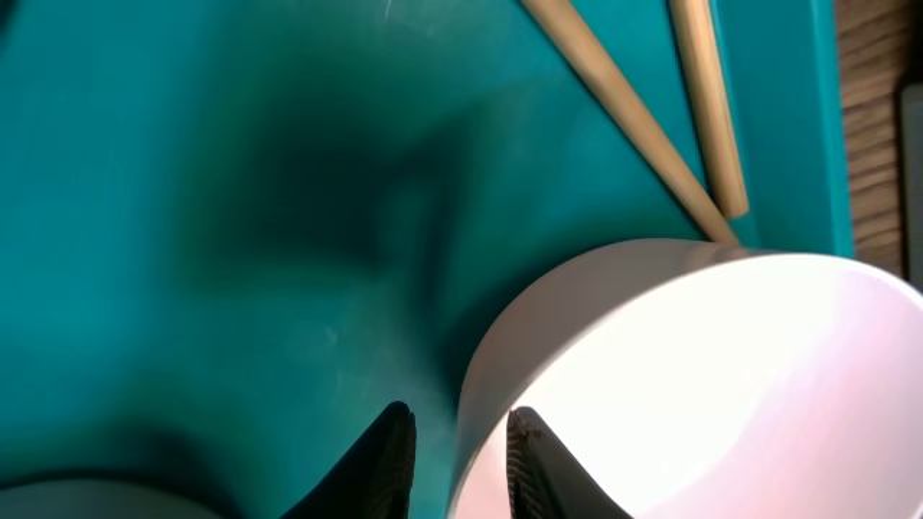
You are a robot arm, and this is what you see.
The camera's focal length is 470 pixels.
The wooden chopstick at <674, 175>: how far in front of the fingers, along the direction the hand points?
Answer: 47mm
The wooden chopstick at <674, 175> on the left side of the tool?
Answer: Nope
